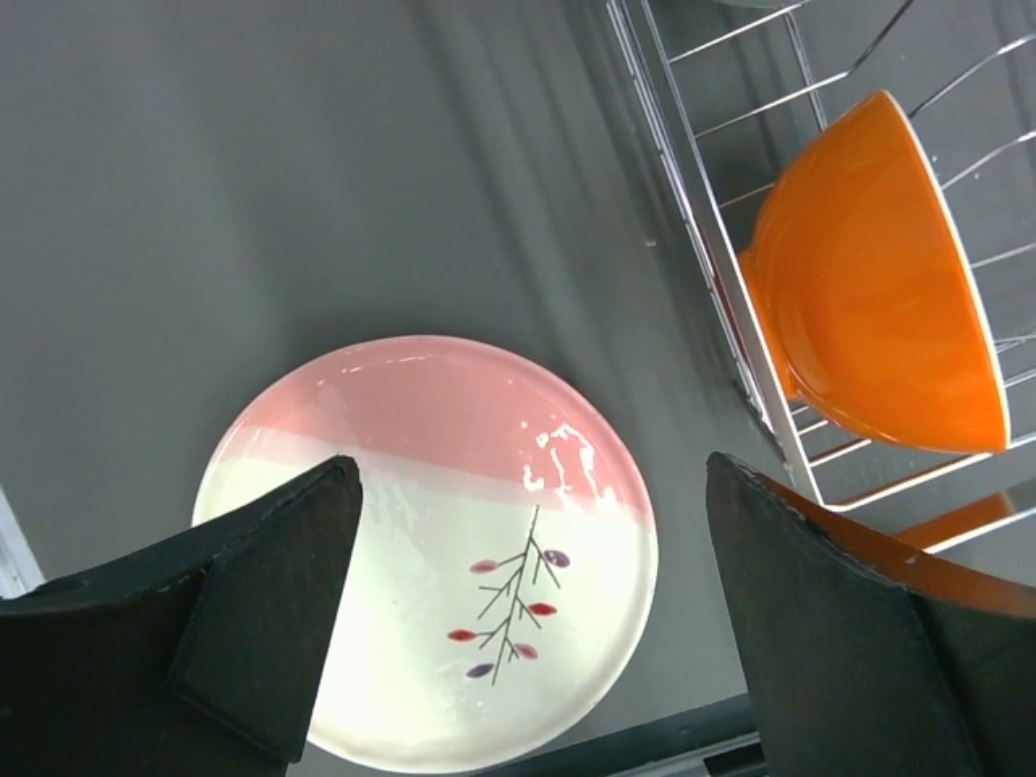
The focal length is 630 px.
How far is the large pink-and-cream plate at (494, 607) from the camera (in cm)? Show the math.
Actual size ≈ 20.9 cm
Edge pixels: (338, 351), (547, 740)
Size in the image = √((547 − 338)² + (740 − 351)²) = 442 px
Depth = focal length × actual size / size in the image = 630 × 20.9 / 442 = 29.8 cm
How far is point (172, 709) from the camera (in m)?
0.074
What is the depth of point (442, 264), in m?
0.275
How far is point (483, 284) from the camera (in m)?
0.277
